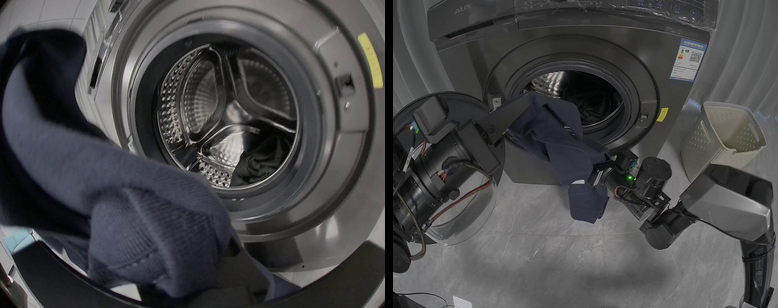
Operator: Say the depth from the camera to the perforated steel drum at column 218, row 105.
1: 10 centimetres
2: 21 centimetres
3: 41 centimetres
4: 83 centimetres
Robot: 3: 41 centimetres
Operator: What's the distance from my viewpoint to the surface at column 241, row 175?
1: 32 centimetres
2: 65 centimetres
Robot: 1: 32 centimetres
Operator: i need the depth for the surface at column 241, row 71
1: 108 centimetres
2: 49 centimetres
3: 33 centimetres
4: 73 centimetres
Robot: 3: 33 centimetres
